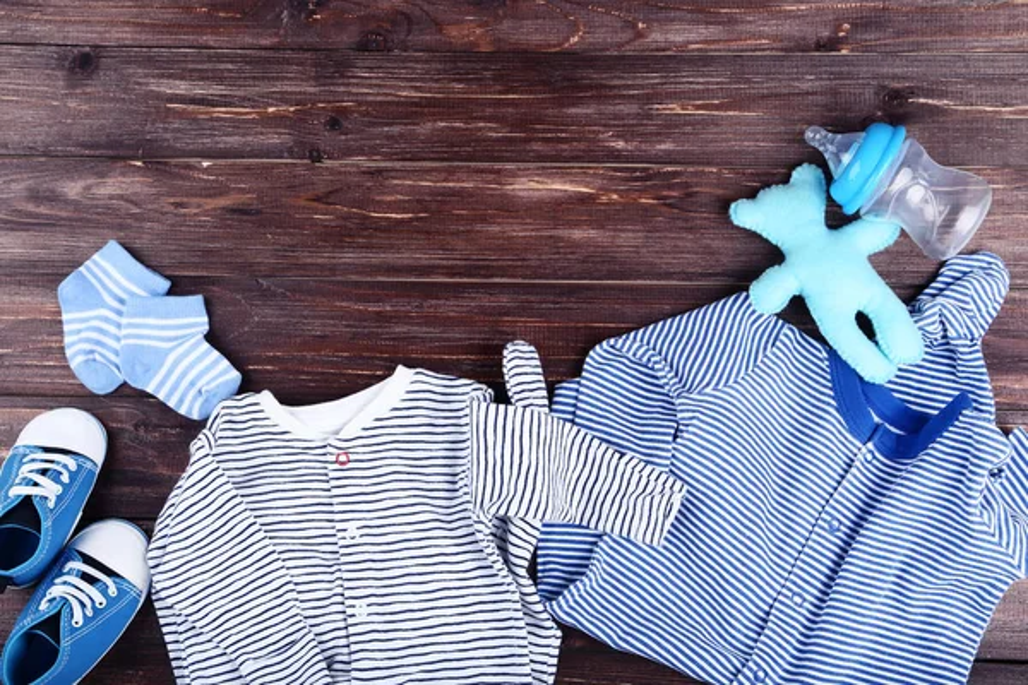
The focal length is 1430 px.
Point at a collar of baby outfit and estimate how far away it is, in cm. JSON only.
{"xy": [340, 410], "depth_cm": 103.6}
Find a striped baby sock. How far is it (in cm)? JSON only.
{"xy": [101, 312], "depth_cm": 107.6}
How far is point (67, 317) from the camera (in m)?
1.080
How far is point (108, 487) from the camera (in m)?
1.090
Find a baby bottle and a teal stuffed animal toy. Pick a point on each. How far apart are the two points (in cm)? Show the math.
Baby bottle: pixel (903, 187), depth: about 103.3 cm
Teal stuffed animal toy: pixel (831, 274), depth: about 101.2 cm
Difference in the image plane: about 8.6 cm
Depth difference = 103.3 - 101.2 = 2.1 cm
Distance = sqrt(difference in the image plane^2 + depth difference^2) = sqrt(8.6^2 + 2.1^2) = 8.9 cm
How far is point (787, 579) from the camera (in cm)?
100.7
